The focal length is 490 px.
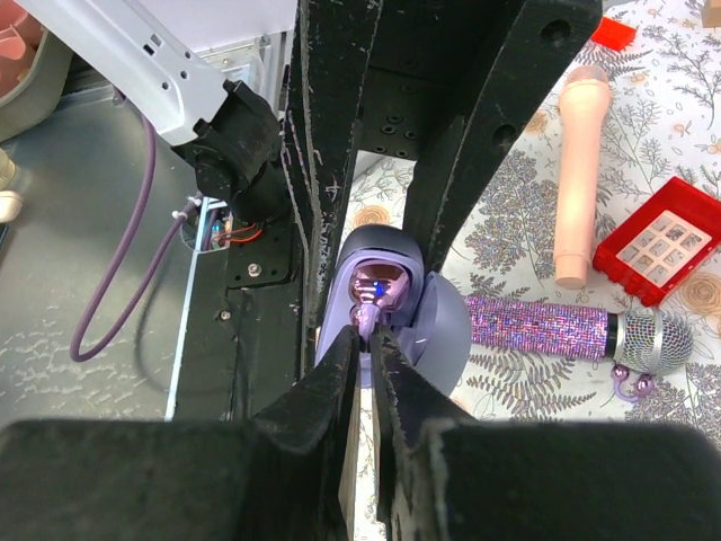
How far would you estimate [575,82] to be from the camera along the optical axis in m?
0.470

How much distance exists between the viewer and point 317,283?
6.67 inches

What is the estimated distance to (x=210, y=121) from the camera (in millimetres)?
411

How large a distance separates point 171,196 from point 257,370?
10.46 inches

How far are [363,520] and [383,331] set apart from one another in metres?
0.060

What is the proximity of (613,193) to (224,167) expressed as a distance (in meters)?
0.361

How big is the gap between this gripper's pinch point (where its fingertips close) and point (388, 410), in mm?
66

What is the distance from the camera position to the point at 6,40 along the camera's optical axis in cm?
75.6

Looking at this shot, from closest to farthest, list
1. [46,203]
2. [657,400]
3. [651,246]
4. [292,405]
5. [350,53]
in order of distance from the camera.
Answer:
[292,405], [350,53], [657,400], [651,246], [46,203]

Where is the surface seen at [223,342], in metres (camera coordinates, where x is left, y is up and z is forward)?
(0.134, -0.070, 0.479)

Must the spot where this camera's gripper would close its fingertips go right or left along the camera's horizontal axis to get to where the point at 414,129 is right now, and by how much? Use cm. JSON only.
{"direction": "right", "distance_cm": 1.9}

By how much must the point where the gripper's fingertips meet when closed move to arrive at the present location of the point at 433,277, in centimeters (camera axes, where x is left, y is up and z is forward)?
(-2.0, 1.8, -0.1)

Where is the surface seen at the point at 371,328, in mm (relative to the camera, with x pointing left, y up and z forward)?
(-3, -16, 139)

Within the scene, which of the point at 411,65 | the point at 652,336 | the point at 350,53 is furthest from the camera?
the point at 652,336

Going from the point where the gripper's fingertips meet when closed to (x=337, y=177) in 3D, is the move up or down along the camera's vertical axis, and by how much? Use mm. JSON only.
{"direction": "up", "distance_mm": 49}

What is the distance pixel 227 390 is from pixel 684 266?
410mm

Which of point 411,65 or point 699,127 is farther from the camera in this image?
point 699,127

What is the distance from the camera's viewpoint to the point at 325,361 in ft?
0.365

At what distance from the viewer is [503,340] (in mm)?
387

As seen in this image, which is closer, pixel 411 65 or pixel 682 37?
pixel 411 65

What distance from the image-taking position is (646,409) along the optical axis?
1.191ft

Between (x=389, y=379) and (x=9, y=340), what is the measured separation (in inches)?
24.01

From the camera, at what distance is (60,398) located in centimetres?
49.7

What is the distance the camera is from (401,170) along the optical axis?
0.530 metres

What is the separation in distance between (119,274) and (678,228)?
1.876 ft

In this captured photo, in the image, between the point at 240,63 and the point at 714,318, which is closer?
the point at 714,318

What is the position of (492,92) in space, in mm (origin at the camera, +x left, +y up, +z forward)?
(-39, 52, 141)
